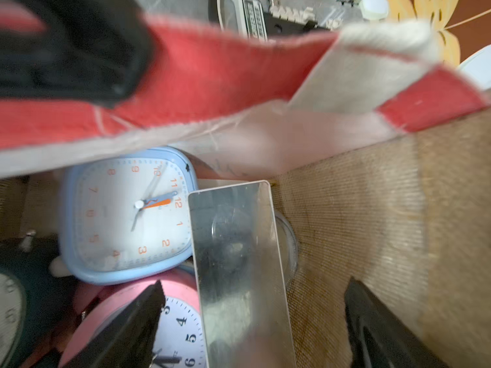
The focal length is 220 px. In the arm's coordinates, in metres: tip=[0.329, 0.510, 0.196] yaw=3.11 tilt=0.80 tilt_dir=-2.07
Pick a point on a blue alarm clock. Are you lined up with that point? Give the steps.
Blue alarm clock: pixel (131, 214)
Going straight down, the gripper lands at: (202, 264)
Gap right in the picture ≈ -0.054 m
Gap up in the picture ≈ 0.035 m
Picture right, in the arm's axes = (cos(yaw), sin(yaw)) = (cos(3.11), sin(3.11)) = (-1.000, 0.032)
Picture up, in the arm's axes = (-sin(yaw), cos(yaw)) = (-0.032, -1.000)
Move = gap right * picture right + gap up * picture up = -0.054 * (-1.000, 0.032) + 0.035 * (-0.032, -1.000) = (0.053, -0.037) m
Goal = tip + move = (0.329, 0.510) + (0.053, -0.037) = (0.382, 0.473) m
Distance to move = sqrt(0.053^2 + (-0.037)^2) = 0.065 m
Lined up (within 0.02 m)? 0.065 >= 0.02, so no
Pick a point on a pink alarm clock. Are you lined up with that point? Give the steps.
Pink alarm clock: pixel (181, 325)
Going straight down, the gripper lands at: (202, 264)
Gap right in the picture ≈ -0.014 m
Gap up in the picture ≈ -0.036 m
Picture right, in the arm's axes = (cos(yaw), sin(yaw)) = (cos(3.11), sin(3.11)) = (-1.000, 0.032)
Picture up, in the arm's axes = (-sin(yaw), cos(yaw)) = (-0.032, -1.000)
Move = gap right * picture right + gap up * picture up = -0.014 * (-1.000, 0.032) + (-0.036) * (-0.032, -1.000) = (0.015, 0.036) m
Goal = tip + move = (0.329, 0.510) + (0.015, 0.036) = (0.344, 0.546) m
Distance to move = sqrt(0.015^2 + 0.036^2) = 0.039 m
Lined up (within 0.02 m)? 0.039 >= 0.02, so no
